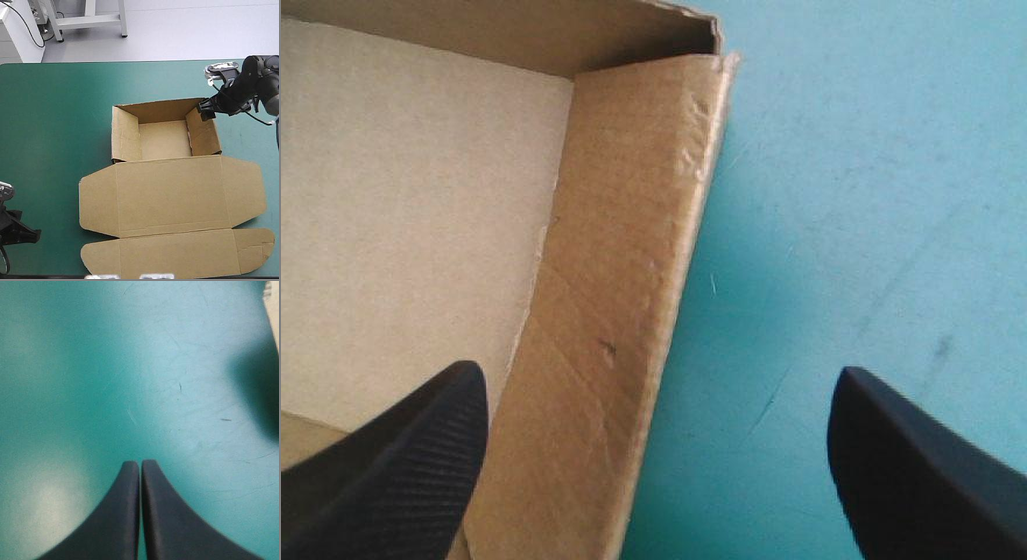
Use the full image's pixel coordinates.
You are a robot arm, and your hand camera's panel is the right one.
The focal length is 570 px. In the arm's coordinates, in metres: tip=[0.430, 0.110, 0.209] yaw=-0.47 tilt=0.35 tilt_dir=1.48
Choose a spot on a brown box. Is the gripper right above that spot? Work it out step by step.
Brown box: at (422, 210)
Going straight down, the gripper lands at: (665, 390)
Gap right in the picture ≈ -0.119 m
Gap up in the picture ≈ 0.043 m
Picture right, in the arm's axes = (cos(yaw), sin(yaw)) = (cos(-0.47), sin(-0.47)) = (0.892, -0.453)
Picture up, in the arm's axes = (-sin(yaw), cos(yaw)) = (0.453, 0.892)
Move = gap right × picture right + gap up × picture up = -0.119 × (0.892, -0.453) + 0.043 × (0.453, 0.892) = (-0.087, 0.092) m
New position = tip + move = (0.430, 0.110) + (-0.087, 0.092) = (0.343, 0.202) m
Distance to move = √((-0.087)² + 0.092²) = 0.127 m
Lined up (within 0.02 m)? 0.127 ≥ 0.02, so no
